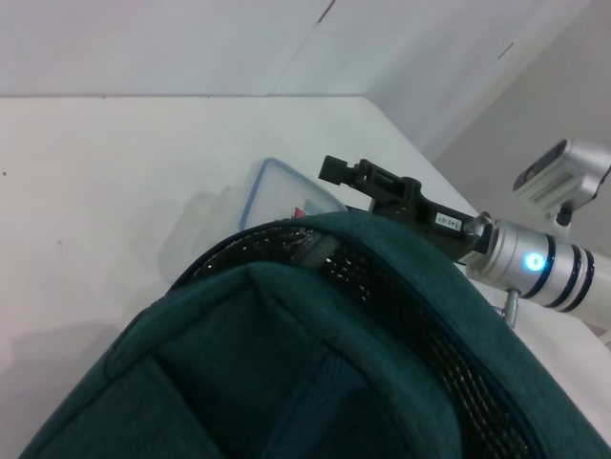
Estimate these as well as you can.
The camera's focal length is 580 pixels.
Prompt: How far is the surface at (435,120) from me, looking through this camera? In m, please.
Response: 1.288 m

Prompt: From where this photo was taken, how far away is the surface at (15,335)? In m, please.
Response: 0.295 m

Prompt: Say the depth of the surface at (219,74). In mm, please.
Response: 557 mm

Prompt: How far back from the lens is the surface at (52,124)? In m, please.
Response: 0.416 m

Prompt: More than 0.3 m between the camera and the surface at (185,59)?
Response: Yep

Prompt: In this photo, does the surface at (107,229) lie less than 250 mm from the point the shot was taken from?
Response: Nope

